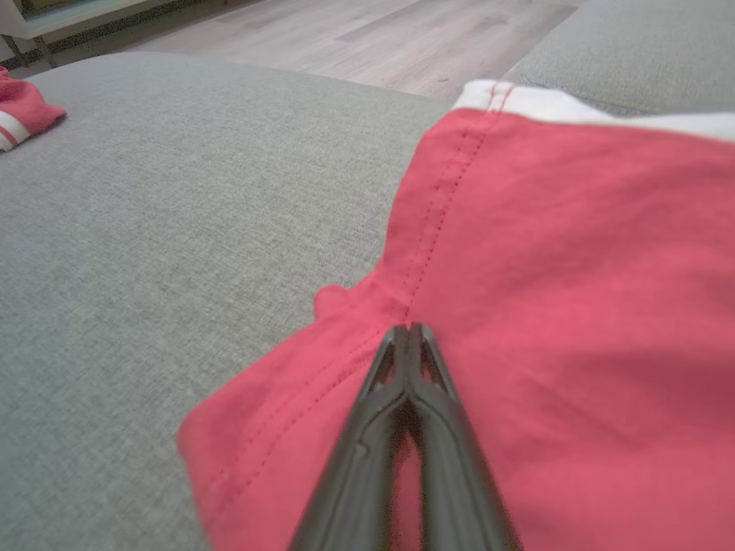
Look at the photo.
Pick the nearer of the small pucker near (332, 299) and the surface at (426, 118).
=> the small pucker near (332, 299)
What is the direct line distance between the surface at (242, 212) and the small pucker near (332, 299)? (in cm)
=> 7.1 centimeters
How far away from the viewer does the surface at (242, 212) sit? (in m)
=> 0.170 meters
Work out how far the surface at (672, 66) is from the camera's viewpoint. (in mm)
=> 330 millimeters
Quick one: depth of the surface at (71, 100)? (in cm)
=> 30.5 centimeters
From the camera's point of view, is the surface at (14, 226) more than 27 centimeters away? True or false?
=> false
